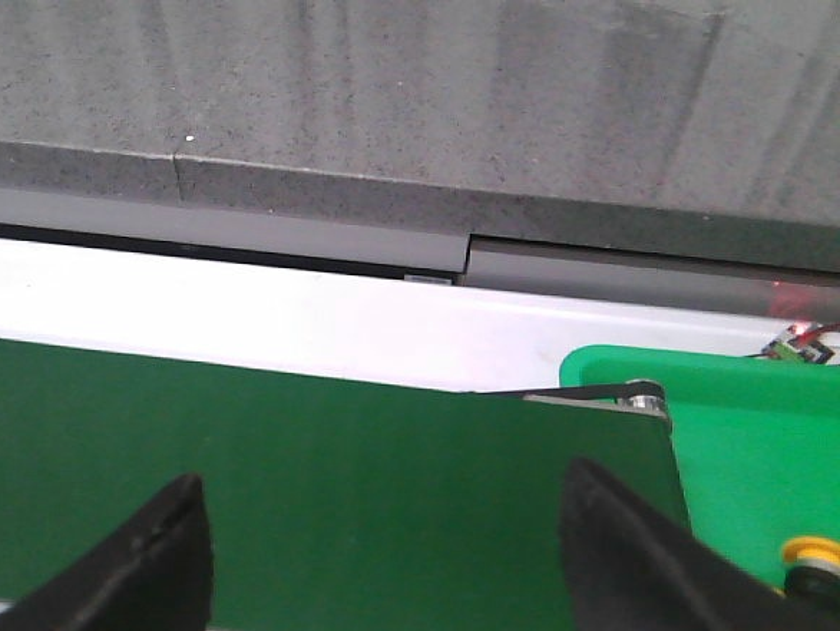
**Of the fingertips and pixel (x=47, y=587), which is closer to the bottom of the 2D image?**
pixel (x=47, y=587)

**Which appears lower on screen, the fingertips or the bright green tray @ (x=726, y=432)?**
the fingertips

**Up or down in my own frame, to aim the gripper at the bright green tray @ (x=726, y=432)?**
down

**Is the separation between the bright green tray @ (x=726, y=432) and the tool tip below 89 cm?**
yes

